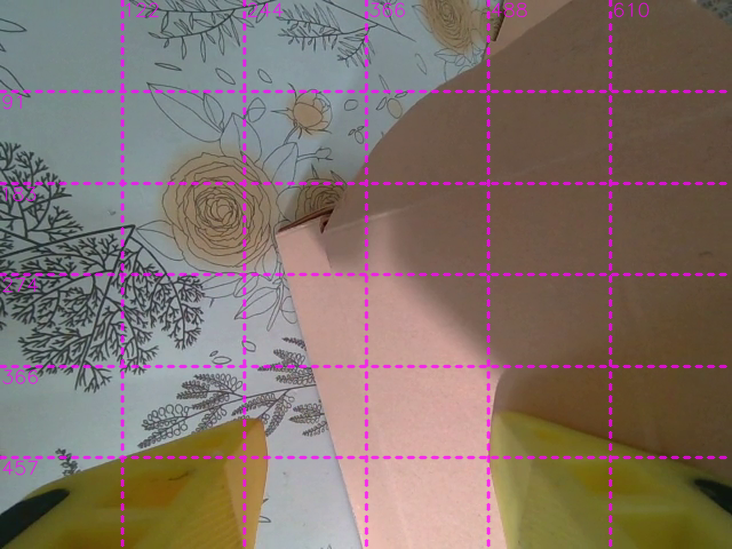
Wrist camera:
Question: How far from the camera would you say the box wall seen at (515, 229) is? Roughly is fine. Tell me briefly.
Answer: 8 cm, roughly.

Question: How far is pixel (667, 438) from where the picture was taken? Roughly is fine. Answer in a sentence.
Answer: I'd estimate 7 cm.

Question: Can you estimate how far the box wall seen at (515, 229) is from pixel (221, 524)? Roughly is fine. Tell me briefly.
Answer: roughly 7 cm

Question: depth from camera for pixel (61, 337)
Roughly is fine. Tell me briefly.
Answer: Approximately 12 cm.

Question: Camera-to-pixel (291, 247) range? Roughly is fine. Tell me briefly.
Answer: Depth: 15 cm.

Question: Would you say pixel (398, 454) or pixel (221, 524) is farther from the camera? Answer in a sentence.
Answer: That would be pixel (398, 454).

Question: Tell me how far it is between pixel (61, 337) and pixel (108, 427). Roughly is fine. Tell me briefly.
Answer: approx 3 cm

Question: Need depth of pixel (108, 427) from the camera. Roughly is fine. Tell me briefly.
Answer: Roughly 12 cm.

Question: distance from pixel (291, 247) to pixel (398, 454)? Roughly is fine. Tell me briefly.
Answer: Approximately 7 cm.

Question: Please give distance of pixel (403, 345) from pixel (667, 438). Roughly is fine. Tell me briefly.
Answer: Straight line: 6 cm.

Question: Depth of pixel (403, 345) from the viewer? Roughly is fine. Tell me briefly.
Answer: Maybe 12 cm.

